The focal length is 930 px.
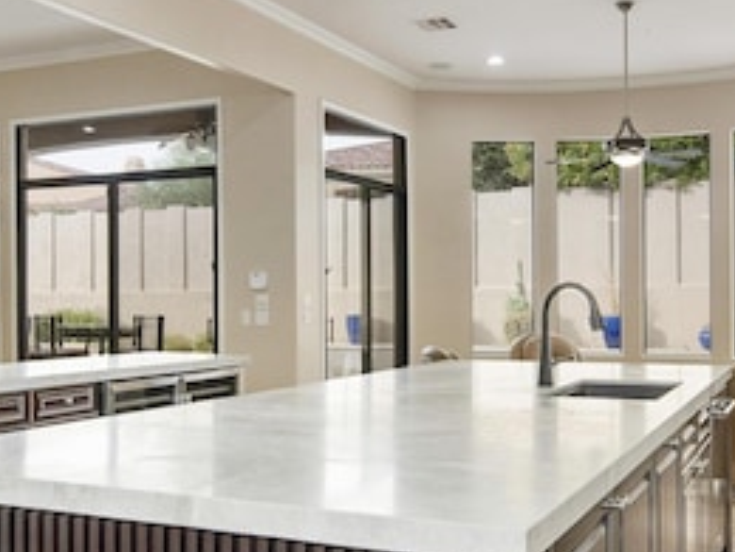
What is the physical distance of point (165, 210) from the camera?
7613mm

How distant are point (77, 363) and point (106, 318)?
2420 mm

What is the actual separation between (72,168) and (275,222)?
1.92m

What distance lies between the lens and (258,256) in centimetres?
719

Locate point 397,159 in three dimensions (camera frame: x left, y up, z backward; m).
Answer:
(-0.31, 1.14, -9.35)

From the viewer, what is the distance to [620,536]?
6.68ft

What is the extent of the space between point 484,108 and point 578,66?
117 cm

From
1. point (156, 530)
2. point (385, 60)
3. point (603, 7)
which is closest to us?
point (156, 530)

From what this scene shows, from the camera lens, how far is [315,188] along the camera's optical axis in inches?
290

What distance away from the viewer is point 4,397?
4430mm

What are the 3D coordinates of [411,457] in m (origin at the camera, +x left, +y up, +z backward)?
(-0.09, -0.37, -1.90)

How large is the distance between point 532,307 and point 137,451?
787 cm

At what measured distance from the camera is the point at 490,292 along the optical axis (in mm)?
9696

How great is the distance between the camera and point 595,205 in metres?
9.55

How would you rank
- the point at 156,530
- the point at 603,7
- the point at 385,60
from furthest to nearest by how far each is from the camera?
the point at 385,60
the point at 603,7
the point at 156,530

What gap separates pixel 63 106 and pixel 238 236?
6.20 feet

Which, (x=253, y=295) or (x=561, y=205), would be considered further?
(x=561, y=205)

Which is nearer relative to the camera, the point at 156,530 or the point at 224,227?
the point at 156,530

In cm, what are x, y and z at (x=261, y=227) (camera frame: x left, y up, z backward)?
(79, 36, -717)

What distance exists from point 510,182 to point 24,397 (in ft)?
20.4

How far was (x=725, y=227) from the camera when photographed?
895cm

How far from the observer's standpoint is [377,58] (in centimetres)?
847
